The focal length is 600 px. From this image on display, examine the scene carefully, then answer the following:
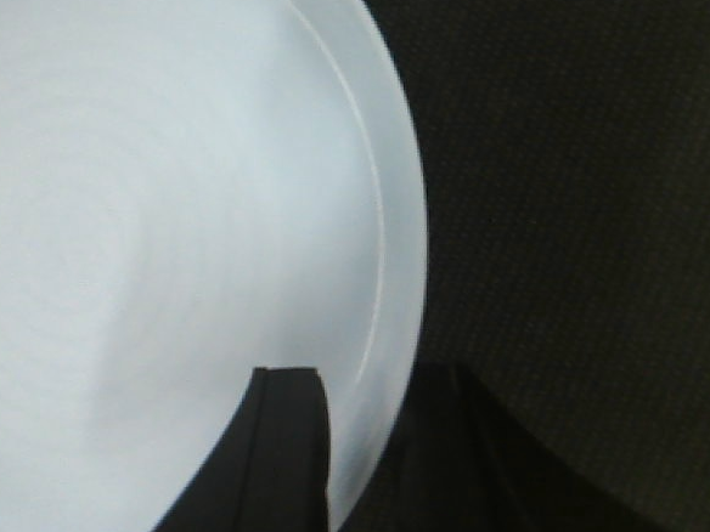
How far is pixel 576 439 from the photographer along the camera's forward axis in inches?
5.25

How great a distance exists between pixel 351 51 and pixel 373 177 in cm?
2.8

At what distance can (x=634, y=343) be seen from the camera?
13.2 centimetres

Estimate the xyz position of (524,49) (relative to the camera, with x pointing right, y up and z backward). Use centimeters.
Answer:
(3.8, 4.9, -13.4)

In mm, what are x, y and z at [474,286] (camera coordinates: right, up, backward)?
(27, -4, -135)

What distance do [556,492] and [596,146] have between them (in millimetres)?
85

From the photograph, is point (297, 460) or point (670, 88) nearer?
point (297, 460)

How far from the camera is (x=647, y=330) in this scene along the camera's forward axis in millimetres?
131

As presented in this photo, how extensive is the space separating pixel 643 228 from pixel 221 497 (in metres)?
0.10

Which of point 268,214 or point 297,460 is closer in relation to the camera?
point 297,460

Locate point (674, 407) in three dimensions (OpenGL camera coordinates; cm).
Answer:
(6.8, -3.0, -13.1)

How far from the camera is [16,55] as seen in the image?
0.14m

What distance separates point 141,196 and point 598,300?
0.353ft

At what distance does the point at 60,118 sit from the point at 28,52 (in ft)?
0.06

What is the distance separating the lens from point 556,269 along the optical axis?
133 mm

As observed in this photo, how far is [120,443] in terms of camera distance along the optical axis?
0.15 meters

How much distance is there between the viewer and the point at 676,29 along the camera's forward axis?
0.425ft

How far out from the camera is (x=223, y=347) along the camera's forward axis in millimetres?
142

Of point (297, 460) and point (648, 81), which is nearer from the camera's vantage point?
point (297, 460)

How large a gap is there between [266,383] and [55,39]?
0.335 feet

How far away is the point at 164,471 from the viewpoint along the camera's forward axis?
0.14m
